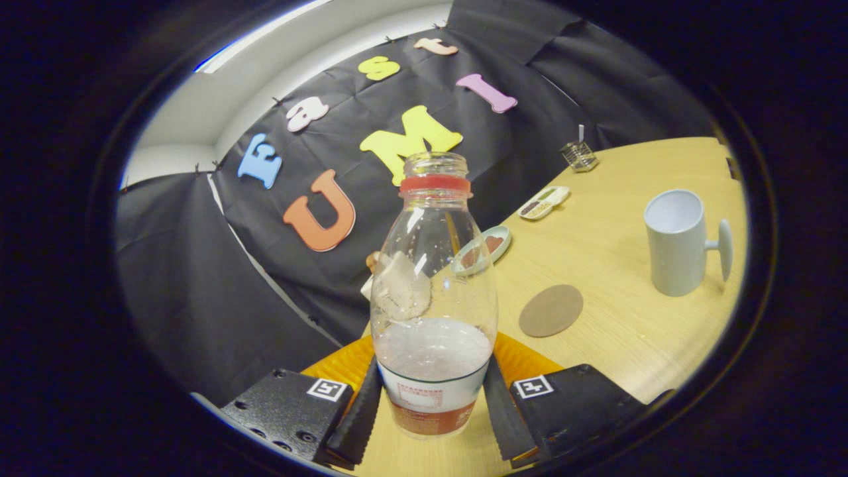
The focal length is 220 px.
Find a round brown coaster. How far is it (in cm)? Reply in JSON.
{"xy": [552, 310], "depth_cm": 23.5}
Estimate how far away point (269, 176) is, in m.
0.753
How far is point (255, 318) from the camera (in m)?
0.585
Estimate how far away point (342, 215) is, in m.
0.777
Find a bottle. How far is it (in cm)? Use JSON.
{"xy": [434, 295], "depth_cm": 8.2}
